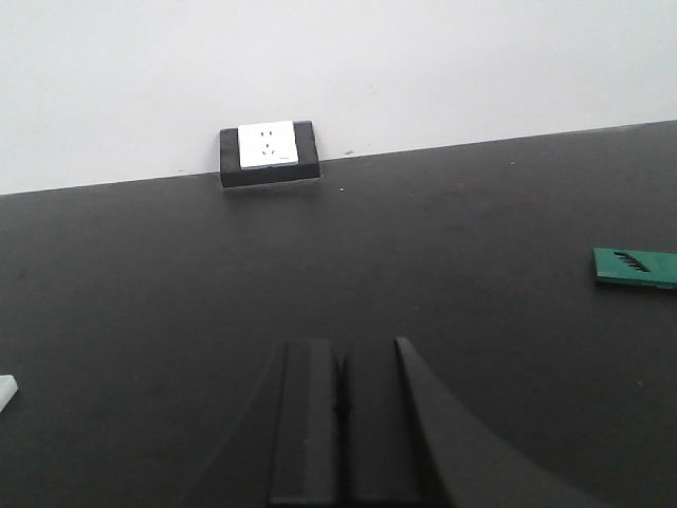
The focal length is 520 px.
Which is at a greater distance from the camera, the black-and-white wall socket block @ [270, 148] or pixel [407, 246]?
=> the black-and-white wall socket block @ [270, 148]
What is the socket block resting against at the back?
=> The socket block is on the dark surface, up against the wall.
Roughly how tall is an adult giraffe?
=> An adult giraffe is usually about 4.3 to 5.5 metres tall.
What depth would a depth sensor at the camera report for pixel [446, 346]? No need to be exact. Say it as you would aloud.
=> thirty-seven centimetres
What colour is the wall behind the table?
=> The wall is white.
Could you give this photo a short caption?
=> Gripper over a nearly empty dark tabletop
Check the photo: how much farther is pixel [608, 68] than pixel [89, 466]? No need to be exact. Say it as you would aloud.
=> fifty-seven centimetres
